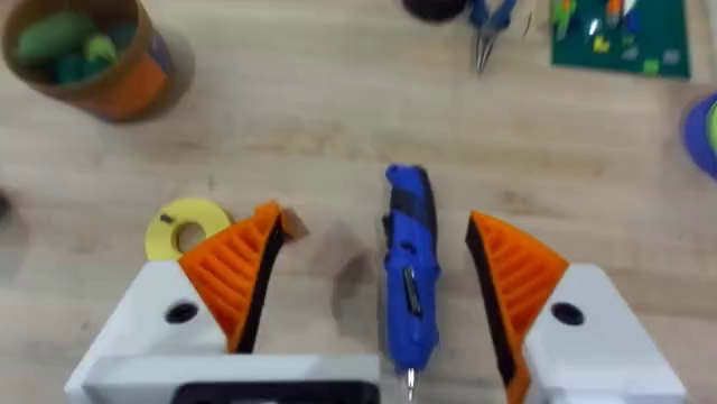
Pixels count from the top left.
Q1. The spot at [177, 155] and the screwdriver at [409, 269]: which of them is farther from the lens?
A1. the spot at [177, 155]

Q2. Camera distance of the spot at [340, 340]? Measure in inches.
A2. 16.4 in

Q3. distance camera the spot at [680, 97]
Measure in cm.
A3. 48.7 cm

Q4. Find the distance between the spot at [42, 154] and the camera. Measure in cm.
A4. 47.3 cm

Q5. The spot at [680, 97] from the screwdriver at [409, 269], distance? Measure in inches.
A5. 15.5 in

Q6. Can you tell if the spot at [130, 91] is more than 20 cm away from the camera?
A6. yes

